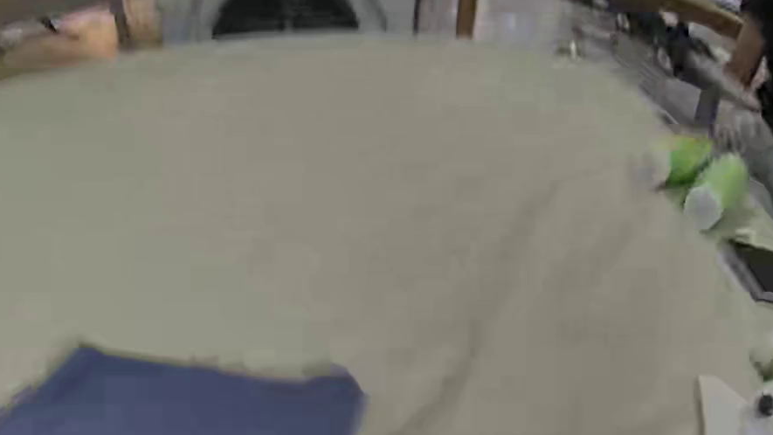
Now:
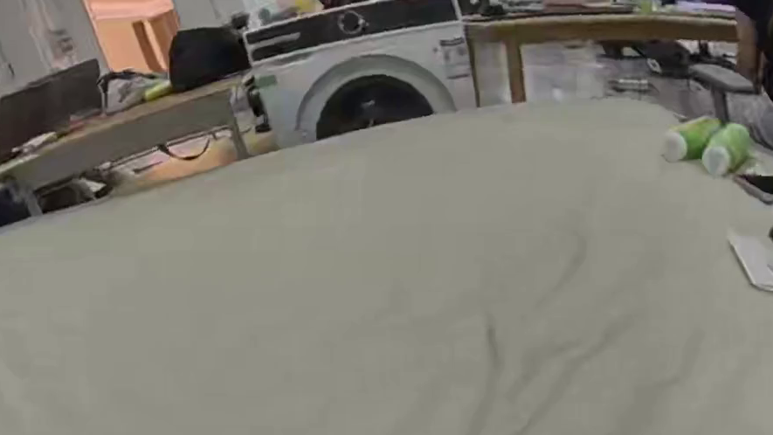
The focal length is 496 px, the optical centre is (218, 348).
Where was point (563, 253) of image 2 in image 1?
[438, 351]
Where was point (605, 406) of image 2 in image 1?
out of view
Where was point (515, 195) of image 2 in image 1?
[407, 200]
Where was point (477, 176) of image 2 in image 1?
[367, 147]
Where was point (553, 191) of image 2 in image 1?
[464, 204]
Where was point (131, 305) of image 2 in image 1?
out of view
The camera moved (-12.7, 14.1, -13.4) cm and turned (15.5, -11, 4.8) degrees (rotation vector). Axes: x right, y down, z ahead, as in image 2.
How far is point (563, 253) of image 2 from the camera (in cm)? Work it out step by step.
Match in image 1: (438, 351)
Lens distortion: too large to triangulate
Estimated depth ≈ 36.7 cm
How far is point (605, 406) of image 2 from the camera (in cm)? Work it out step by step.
Match in image 1: out of view, so can't triangulate
Estimated depth ≈ 23.4 cm
